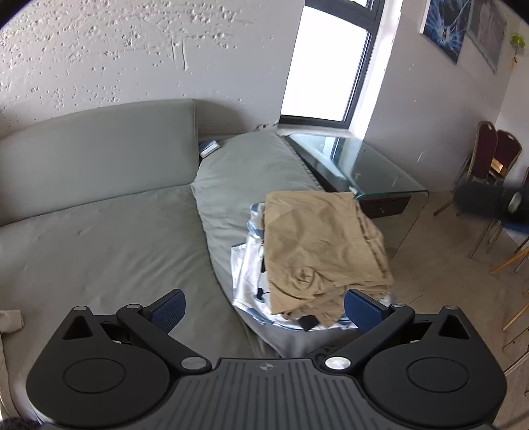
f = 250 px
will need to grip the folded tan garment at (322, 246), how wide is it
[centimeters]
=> 19.7 cm
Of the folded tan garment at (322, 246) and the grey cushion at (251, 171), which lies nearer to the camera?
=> The folded tan garment
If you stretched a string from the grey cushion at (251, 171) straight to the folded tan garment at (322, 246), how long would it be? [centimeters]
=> 32.6 cm
